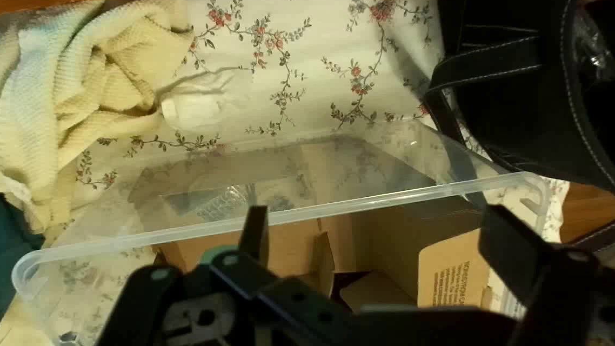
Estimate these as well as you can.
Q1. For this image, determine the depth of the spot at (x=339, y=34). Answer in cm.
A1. 56.1

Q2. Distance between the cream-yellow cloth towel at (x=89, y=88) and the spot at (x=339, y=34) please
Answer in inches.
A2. 12.9

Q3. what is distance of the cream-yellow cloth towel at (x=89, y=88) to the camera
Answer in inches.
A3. 17.0

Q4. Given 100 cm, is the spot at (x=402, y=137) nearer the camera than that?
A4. Yes

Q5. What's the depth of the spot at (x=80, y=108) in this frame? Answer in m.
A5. 0.437

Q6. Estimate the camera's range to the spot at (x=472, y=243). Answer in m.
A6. 0.505

